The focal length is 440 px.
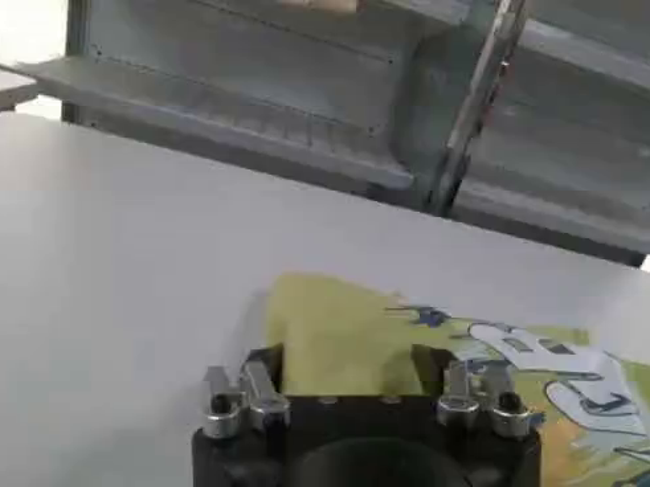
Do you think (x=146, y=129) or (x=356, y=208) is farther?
(x=146, y=129)

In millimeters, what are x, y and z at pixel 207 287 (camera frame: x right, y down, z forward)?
(-76, 29, 281)

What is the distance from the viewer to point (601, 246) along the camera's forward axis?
4.859 ft

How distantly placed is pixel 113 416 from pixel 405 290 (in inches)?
9.28

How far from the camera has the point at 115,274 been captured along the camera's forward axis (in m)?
0.27

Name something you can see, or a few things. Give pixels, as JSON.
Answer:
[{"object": "T-shirt", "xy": [351, 336]}]

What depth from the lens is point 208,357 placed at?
22.4cm

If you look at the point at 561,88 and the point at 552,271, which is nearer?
the point at 552,271

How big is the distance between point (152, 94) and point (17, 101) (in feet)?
1.49

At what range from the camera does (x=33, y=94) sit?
23.70 inches

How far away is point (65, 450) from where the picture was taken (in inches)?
6.28

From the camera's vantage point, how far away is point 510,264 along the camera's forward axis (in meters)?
0.48

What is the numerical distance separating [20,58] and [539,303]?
1.50m

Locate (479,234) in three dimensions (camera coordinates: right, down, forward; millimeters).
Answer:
(192, -11, 542)

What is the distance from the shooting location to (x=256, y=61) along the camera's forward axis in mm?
1233

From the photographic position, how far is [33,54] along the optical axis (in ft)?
4.11

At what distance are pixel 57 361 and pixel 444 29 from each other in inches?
43.18

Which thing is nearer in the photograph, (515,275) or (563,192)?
(515,275)
